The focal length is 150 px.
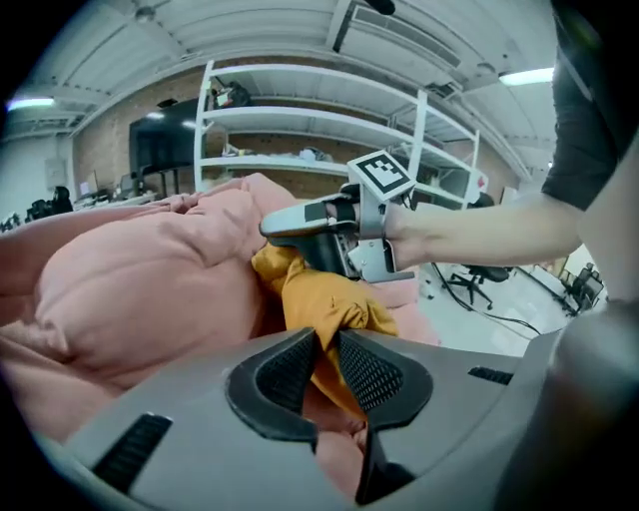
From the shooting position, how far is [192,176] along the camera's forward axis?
1446 millimetres

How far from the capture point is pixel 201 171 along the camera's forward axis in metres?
1.017

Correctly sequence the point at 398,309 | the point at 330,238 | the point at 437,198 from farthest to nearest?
the point at 437,198 > the point at 398,309 > the point at 330,238

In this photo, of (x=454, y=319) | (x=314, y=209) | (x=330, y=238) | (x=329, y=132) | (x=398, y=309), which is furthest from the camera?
(x=329, y=132)

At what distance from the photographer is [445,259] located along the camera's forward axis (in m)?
0.159

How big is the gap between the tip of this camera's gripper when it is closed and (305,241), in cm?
11.8

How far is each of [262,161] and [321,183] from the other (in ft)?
2.964

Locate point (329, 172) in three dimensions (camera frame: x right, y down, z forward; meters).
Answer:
(0.074, -1.012, 1.698)

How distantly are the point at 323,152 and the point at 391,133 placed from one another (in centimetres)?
85.4

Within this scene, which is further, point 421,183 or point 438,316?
point 421,183

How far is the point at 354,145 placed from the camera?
1.650m

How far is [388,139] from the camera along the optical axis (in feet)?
4.091

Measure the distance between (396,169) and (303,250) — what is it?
0.524ft

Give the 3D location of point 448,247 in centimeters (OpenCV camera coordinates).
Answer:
(14.6, -1.0, 14.8)

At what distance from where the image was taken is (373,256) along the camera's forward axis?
164mm

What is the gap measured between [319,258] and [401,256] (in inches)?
4.13

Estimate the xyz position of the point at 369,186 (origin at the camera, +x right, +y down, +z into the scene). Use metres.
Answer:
(0.050, -0.076, 0.154)

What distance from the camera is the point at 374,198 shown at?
155 millimetres

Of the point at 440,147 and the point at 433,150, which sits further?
the point at 440,147

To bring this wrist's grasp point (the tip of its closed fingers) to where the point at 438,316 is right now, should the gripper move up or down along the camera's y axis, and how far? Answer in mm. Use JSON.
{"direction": "down", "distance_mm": 514}

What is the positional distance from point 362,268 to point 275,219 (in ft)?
0.380

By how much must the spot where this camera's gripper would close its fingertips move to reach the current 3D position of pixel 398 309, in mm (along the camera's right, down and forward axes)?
(262, 143, 386)

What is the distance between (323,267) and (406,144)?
1796 millimetres

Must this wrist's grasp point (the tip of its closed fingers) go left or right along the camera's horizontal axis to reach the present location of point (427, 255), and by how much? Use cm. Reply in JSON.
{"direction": "right", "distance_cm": 11.9}

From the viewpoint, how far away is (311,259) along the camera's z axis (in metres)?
0.205

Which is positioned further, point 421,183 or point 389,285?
point 421,183

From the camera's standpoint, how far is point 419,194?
2004mm
